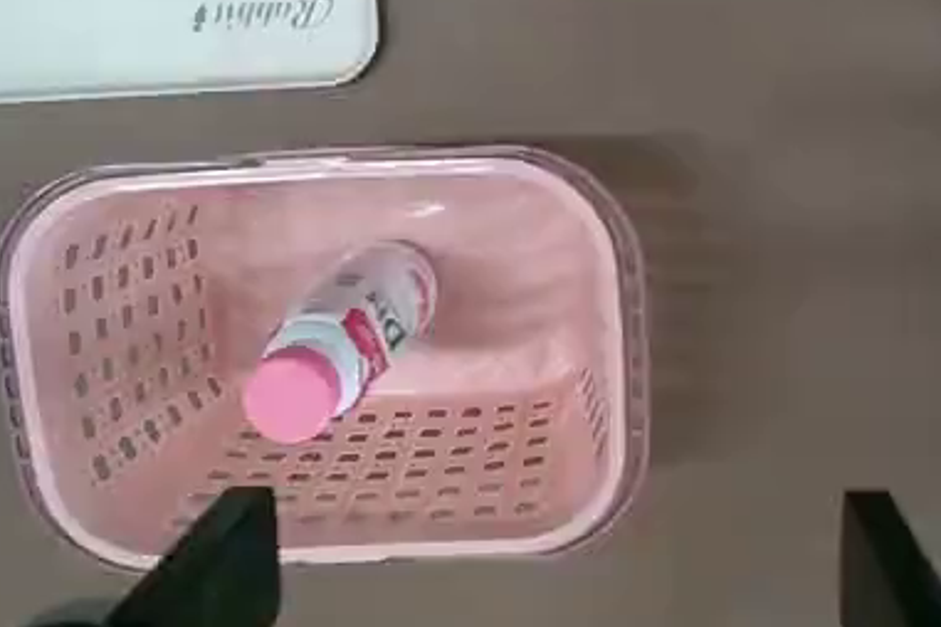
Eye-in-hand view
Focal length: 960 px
Operator: Before I go further, how long is the pink basket (inches)?
Robot: 12 in
Operator: teleop here, will the pink basket fit between the pads at 20 in open?
Robot: Yep
Operator: Quick check: the pink cap wider than 1 in?
Robot: Yep
Operator: How much distance lies between the pink basket at pixel 149,280 and the bottle at pixel 342,339, point to point (inches)?
Robot: 7 in
